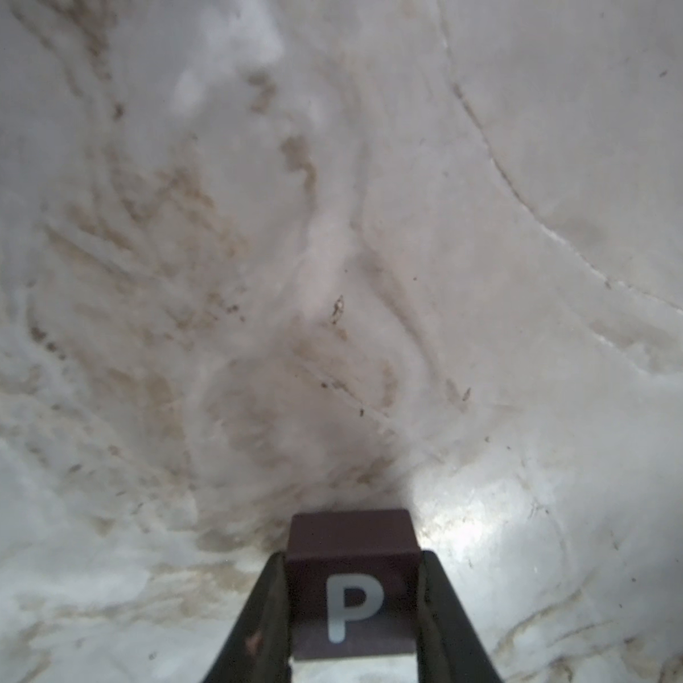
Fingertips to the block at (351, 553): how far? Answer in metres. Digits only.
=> 0.015
